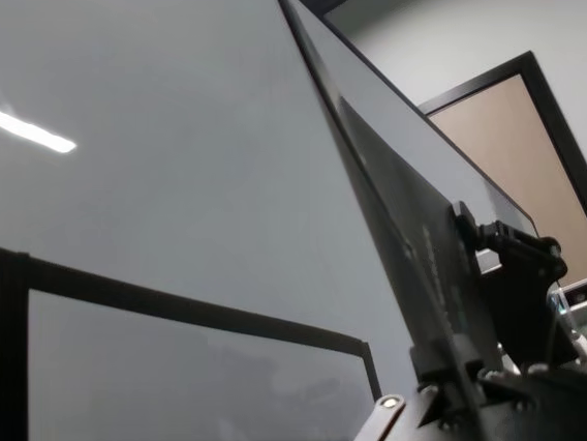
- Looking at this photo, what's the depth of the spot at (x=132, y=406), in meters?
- I'd say 0.284 m.
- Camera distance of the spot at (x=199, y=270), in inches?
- 14.3 in, roughly.
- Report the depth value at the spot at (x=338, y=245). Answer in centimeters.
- Looks like 54.3 cm.
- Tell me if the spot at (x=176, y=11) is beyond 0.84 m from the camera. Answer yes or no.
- no
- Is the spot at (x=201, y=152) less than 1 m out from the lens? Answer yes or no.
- yes
